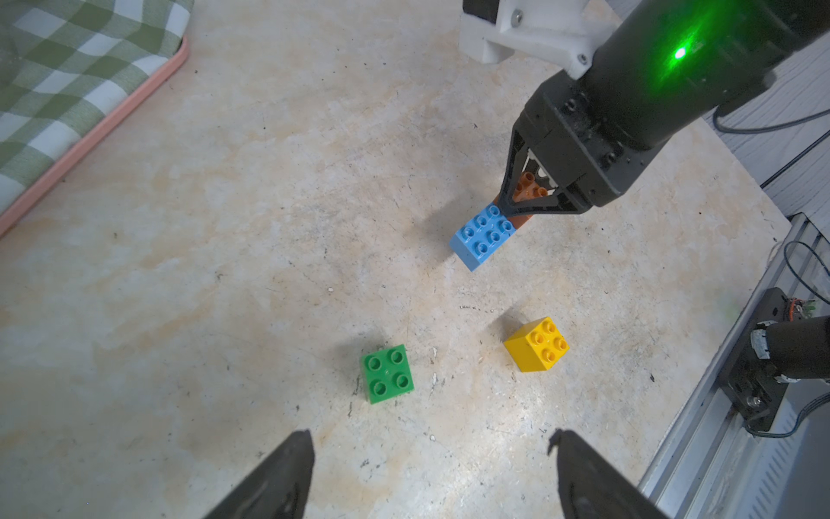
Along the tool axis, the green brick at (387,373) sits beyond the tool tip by 9 cm.
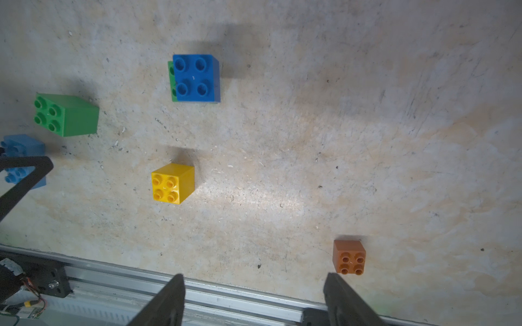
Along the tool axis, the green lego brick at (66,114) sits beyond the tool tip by 14 cm.
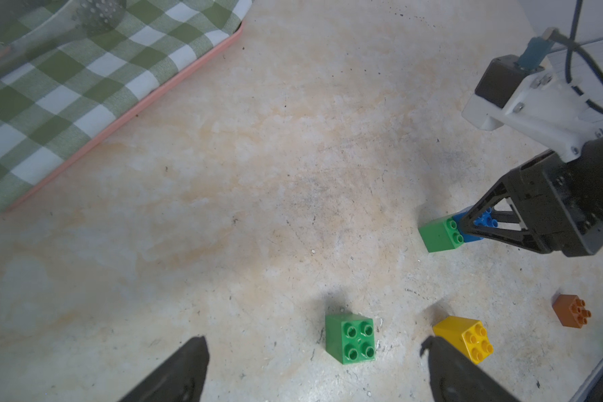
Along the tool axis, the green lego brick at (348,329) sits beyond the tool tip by 7 cm.
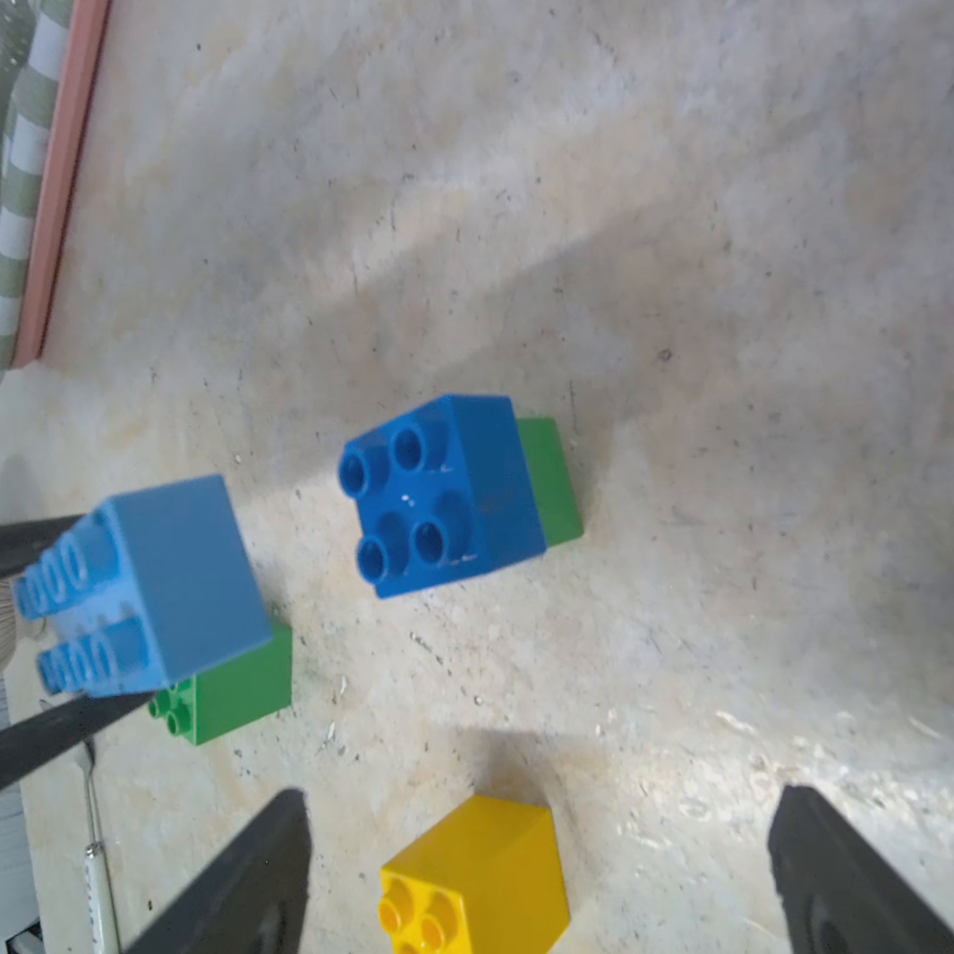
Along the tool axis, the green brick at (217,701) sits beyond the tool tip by 10 cm.
